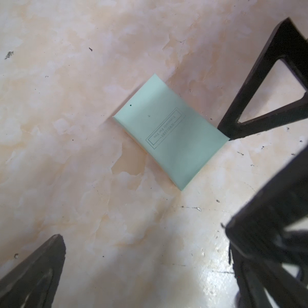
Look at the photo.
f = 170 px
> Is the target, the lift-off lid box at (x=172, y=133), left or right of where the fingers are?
Right.
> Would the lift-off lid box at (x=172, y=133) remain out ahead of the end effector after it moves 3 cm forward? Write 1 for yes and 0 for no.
1
